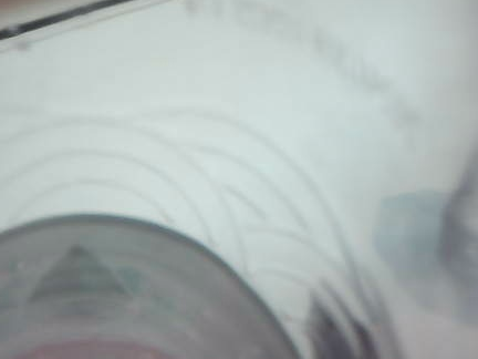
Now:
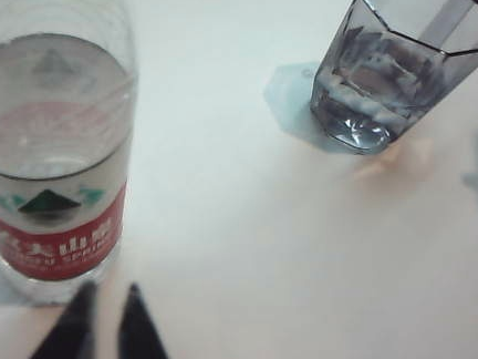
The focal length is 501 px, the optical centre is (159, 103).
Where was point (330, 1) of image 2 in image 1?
[418, 106]
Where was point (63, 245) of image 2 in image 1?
out of view
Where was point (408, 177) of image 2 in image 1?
out of view
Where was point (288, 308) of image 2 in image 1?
out of view
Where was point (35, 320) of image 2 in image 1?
out of view
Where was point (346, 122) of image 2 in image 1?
out of view
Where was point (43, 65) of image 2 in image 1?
moved
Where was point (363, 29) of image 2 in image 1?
out of view
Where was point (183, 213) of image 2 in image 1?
out of view
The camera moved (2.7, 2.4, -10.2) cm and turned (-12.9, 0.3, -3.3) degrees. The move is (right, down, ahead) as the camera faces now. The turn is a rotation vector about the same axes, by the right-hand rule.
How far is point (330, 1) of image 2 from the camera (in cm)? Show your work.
Same point in image 1: (418, 106)
Lens distortion: small
With the camera's turn undone = (418, 106) rotated by (12.9, -0.3, 3.3) degrees = (423, 7)
Parallax in x = 423 - 330 = 93 px
Pixels from centre = 423 - 159 = 264 px
Depth = (focal length * move right - pixels from centre * move ahead) / parallax = (501 * 2.7 - 264 * (-10.2)) / 93 = (1352.7 - (-2692.8)) / 93 = 4045.5 / 93 = 43.5 cm
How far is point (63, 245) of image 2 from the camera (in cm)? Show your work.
Same point in image 1: out of view, so can't triangulate
Estimated depth: about 20.0 cm
